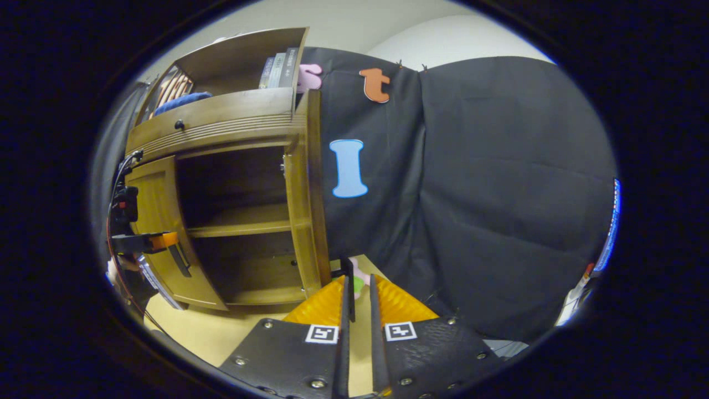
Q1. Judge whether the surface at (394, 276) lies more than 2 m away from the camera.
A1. No

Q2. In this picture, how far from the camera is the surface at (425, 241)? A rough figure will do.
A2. The surface at (425, 241) sits about 1.00 m away.

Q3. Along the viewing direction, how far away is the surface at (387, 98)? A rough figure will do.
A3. 0.79 m or so.

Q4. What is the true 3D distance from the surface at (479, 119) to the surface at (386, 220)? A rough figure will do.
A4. Around 0.77 m, point to point.

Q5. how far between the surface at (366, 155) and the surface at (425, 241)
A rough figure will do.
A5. Around 0.67 m.

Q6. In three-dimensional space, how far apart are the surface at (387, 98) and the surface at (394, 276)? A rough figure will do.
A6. The distance is about 1.23 m.

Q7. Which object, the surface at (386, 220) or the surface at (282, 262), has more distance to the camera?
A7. The more distant is the surface at (386, 220).

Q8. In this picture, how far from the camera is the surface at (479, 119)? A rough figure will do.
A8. 0.57 m.

